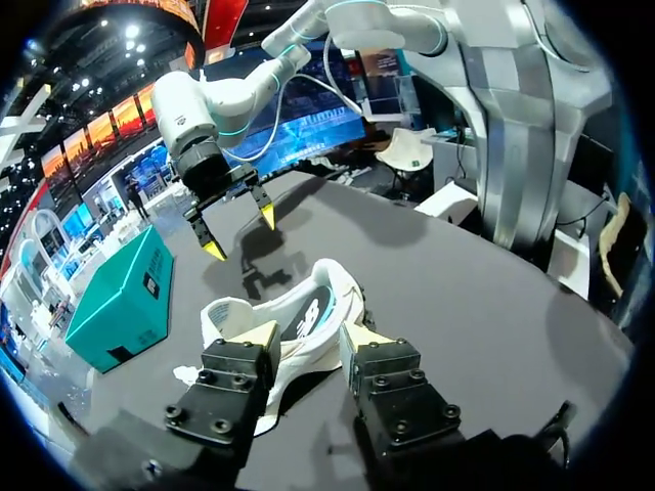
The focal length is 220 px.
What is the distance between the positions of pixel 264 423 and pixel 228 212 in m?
0.755

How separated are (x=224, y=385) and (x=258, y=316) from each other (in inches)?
6.29

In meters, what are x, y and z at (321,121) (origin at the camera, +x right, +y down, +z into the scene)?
(0.022, -1.611, 2.501)

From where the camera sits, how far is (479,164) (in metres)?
0.546

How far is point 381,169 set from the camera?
107.97 inches

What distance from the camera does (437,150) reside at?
98.3 centimetres

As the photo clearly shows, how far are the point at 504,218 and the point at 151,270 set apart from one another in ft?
3.259

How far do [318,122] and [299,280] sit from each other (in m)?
2.675

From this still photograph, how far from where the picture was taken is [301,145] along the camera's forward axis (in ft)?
8.276

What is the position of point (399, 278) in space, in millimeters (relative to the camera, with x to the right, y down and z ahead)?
(126, 54, 326)

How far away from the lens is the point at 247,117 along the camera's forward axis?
394mm

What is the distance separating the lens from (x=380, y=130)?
146.97 inches

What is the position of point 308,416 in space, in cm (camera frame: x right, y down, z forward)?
(-1.3, 19.9, 19.3)

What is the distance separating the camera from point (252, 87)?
0.370 meters

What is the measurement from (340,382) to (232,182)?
31.7cm

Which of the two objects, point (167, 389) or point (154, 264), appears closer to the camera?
point (167, 389)

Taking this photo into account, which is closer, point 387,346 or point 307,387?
point 387,346

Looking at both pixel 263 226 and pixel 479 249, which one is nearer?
pixel 479 249

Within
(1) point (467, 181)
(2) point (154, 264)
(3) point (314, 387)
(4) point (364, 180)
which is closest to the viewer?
(3) point (314, 387)

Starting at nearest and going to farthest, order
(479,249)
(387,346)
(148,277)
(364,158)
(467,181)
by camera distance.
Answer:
(387,346), (479,249), (148,277), (467,181), (364,158)

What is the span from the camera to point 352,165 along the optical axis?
123.25 inches

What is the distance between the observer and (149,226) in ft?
1.723

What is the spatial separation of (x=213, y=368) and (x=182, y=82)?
0.442m
